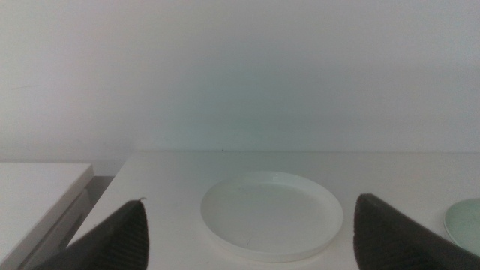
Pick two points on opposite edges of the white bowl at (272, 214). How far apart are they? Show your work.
True size ~ 18.0 cm
Edges: (202, 216), (342, 216)
Size in the image = 342 - 202 = 140 px
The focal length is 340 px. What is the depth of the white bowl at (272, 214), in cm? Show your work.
Distance = focal length * true size / size in the image = 340 * 18.0 / 140 = 43.7 cm
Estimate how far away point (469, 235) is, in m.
0.42
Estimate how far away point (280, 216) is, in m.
0.46
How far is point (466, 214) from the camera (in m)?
0.46
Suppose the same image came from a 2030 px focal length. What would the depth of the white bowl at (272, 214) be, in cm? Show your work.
Distance = focal length * true size / size in the image = 2030 * 18.0 / 140 = 261.0 cm
